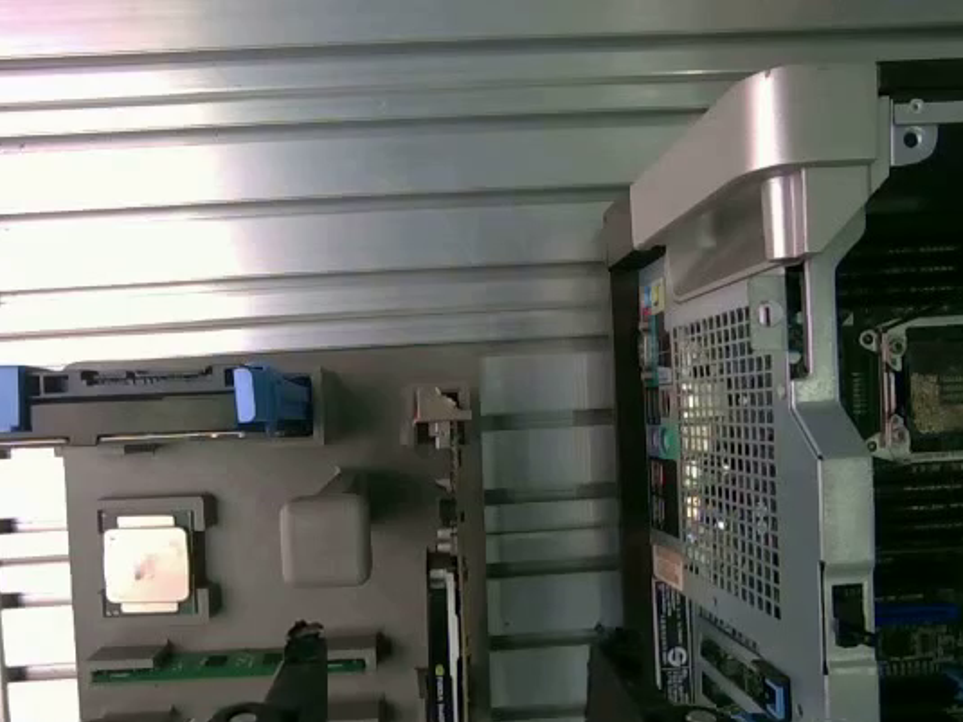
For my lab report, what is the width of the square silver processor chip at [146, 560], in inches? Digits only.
1.7
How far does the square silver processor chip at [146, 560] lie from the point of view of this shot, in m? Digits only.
0.354
